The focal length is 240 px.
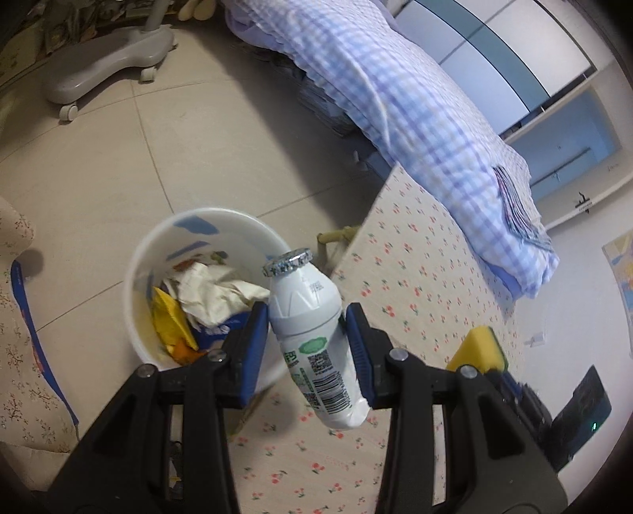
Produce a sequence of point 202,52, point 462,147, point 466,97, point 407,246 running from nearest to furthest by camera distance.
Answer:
point 407,246
point 462,147
point 202,52
point 466,97

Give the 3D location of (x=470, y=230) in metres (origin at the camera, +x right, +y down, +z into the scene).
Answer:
(0.347, -0.039, 0.428)

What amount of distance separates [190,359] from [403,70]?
712 millimetres

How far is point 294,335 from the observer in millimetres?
113

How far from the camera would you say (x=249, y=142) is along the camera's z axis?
68.0 cm

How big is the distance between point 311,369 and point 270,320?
0.034 meters

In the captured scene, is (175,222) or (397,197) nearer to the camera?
(175,222)

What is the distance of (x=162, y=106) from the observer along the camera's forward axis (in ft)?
1.892

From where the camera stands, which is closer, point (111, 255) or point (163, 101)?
point (111, 255)

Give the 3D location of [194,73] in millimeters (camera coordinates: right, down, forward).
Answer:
(-429, -672, 682)

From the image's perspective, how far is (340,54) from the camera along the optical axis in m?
0.486

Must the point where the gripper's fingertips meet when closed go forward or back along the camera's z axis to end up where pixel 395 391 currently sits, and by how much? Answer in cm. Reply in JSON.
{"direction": "back", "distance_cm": 6.5}

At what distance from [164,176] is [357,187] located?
0.623m

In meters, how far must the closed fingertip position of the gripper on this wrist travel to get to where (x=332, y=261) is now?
0.538

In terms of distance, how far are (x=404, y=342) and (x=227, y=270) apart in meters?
0.226

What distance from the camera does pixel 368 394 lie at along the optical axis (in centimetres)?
7.1

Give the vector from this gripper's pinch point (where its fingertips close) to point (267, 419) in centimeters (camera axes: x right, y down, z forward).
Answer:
(-3.6, 12.6, 5.5)

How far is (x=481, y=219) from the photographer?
408 millimetres

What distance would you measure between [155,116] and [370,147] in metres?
0.843

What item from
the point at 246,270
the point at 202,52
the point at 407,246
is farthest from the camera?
the point at 202,52

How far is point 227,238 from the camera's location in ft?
0.884

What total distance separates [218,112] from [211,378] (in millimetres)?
815

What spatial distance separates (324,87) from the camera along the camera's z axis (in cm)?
57.3

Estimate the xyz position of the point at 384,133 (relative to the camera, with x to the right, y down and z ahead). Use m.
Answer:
(0.182, -0.269, 0.504)

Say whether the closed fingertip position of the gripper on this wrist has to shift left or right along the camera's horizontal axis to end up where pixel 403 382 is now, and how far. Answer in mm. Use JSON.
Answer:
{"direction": "right", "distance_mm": 31}

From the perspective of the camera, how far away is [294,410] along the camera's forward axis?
0.194 metres
